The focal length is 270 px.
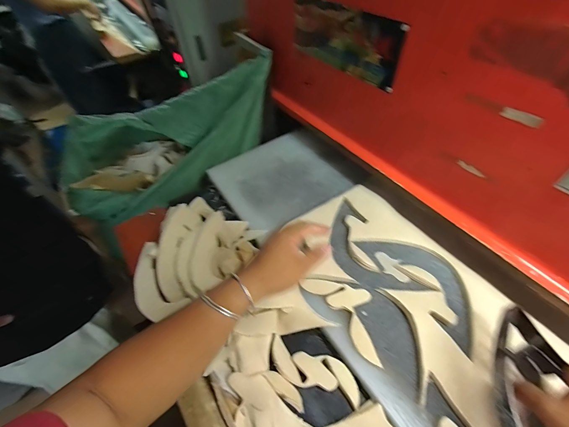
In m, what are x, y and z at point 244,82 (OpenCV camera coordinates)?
(-0.101, -0.331, 0.687)

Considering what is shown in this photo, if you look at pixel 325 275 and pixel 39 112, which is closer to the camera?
pixel 325 275

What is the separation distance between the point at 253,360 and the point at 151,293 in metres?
0.22

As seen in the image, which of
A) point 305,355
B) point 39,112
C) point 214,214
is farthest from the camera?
point 39,112

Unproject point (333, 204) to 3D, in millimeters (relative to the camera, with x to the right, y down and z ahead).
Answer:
(110, -19, 604)

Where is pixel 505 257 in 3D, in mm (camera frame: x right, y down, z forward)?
(341, 68, 420)

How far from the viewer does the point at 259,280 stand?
1.112 feet

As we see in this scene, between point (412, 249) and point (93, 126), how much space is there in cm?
80.3

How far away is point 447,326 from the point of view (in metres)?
0.44

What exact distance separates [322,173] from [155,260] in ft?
1.37

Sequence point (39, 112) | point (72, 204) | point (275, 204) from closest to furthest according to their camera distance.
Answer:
point (275, 204)
point (72, 204)
point (39, 112)

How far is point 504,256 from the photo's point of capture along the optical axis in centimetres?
42.2

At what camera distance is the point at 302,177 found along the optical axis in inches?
26.45

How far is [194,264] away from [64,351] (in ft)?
1.55

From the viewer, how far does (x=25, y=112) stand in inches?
79.40

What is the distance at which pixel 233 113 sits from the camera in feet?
2.31

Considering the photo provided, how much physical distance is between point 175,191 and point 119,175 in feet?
0.63

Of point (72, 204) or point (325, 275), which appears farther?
point (72, 204)

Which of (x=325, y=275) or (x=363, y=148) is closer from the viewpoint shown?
(x=325, y=275)

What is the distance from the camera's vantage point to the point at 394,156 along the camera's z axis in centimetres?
68.2

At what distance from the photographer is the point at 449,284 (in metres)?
0.47

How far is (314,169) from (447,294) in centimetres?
38.6

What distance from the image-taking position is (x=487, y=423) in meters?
0.36
